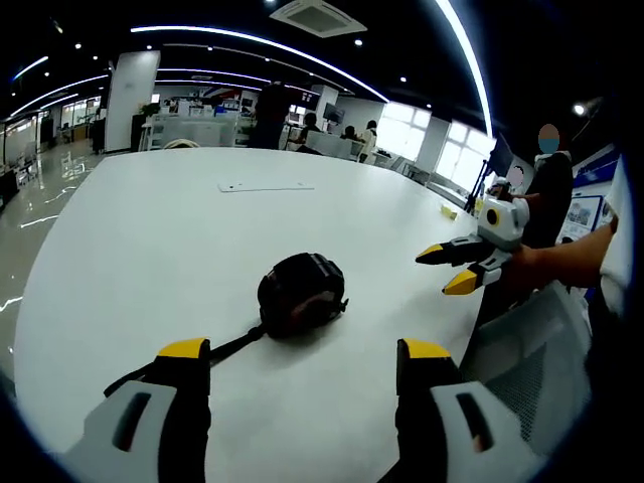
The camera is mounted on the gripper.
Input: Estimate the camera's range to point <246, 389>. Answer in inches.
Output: 6 inches
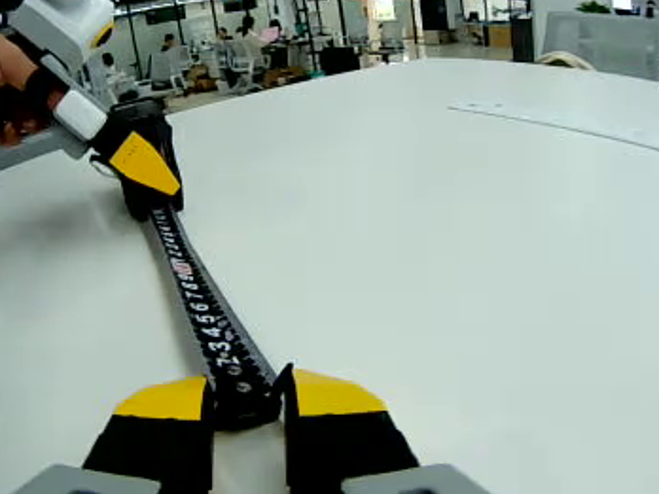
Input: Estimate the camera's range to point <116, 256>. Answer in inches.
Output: 9 inches
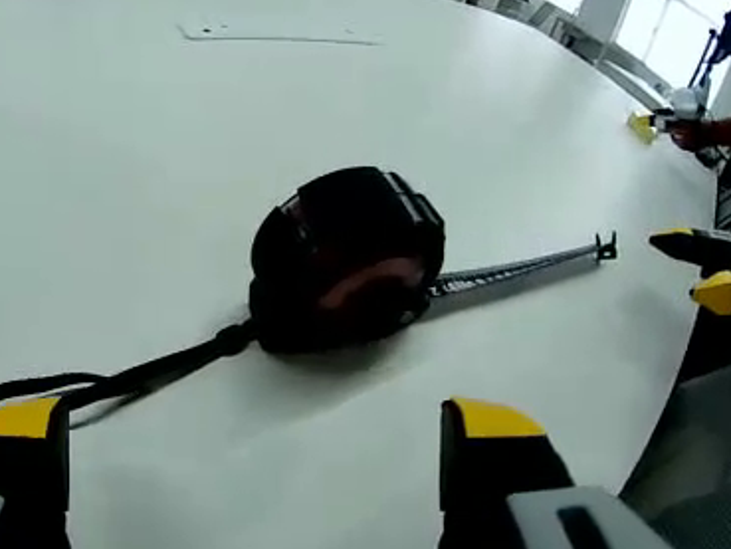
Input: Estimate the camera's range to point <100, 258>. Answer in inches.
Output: 7 inches
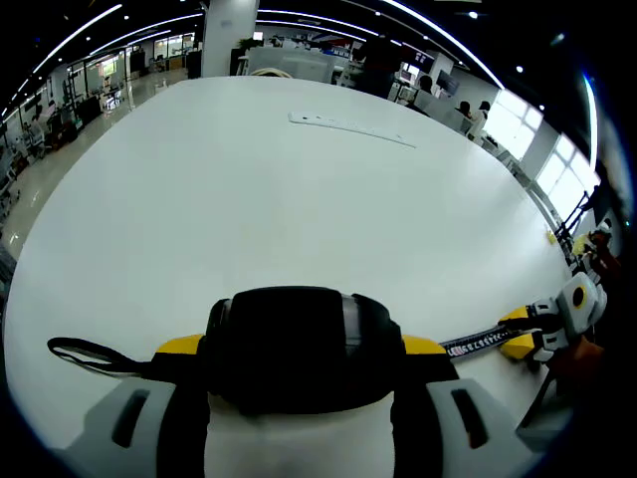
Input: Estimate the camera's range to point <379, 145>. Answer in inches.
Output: 14 inches
